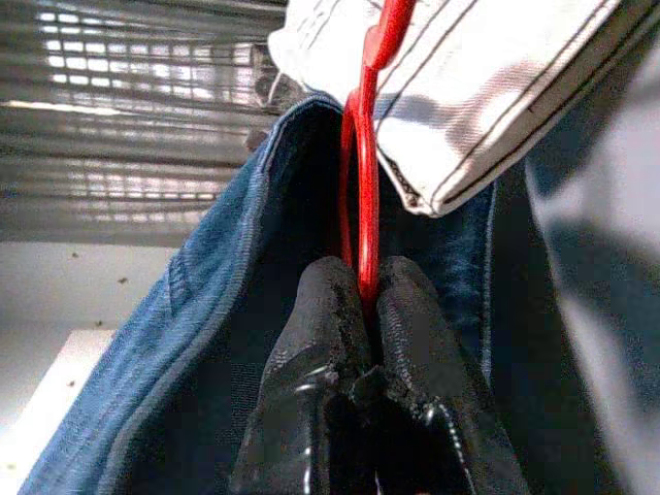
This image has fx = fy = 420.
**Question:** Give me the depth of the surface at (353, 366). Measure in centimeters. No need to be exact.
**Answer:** approx. 6 cm

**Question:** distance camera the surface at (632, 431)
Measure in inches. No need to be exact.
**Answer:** approx. 5 in

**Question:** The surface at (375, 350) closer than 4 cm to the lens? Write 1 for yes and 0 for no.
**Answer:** 0

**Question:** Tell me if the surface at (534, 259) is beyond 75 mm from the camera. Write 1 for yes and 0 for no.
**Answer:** 1

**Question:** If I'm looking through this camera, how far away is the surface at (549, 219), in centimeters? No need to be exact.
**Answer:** approx. 15 cm

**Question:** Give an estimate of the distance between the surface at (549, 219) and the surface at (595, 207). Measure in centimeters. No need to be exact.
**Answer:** approx. 2 cm

